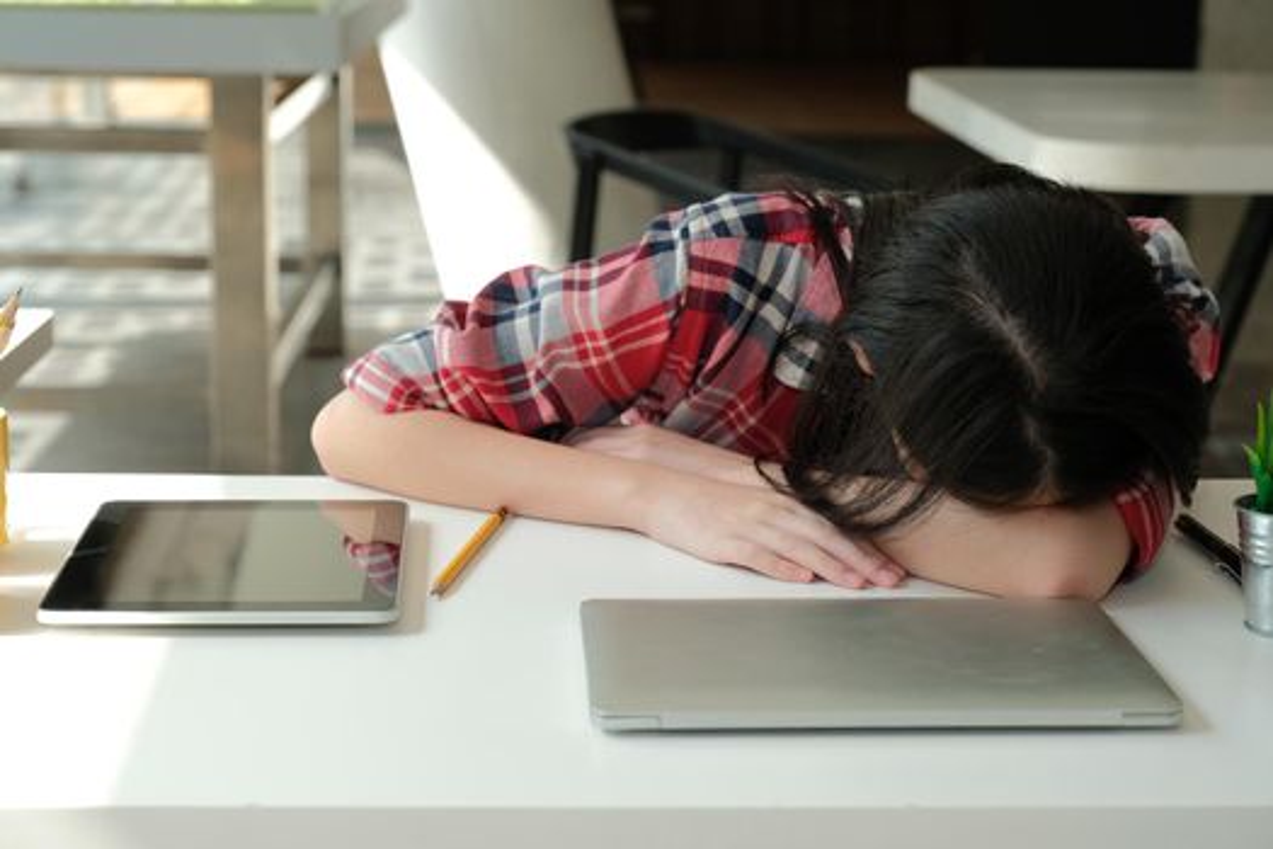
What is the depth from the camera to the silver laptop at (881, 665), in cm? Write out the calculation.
Edges: (582, 661), (1153, 665)
Real span across the view ≈ 27.5 cm
Span in the image = sqrt((1153 - 582)^2 + (665 - 661)^2) = 571 px
Focal length ≈ 1990 px
Depth = focal length * real span / span in the image = 1990 * 27.5 / 571 = 95.8 cm
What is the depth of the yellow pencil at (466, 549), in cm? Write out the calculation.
Edges: (504, 509), (433, 595)
Real span across the view ≈ 6.4 cm
Span in the image = sqrt((504 - 433)^2 + (595 - 509)^2) = 112 px
Depth = focal length * real span / span in the image = 1990 * 6.4 / 112 = 113.7 cm
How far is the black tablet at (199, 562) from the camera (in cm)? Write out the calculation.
Edges: (64, 562), (402, 562)
Real span across the view ≈ 18.3 cm
Span in the image = 402 - 64 = 338 px
Depth = focal length * real span / span in the image = 1990 * 18.3 / 338 = 107.7 cm
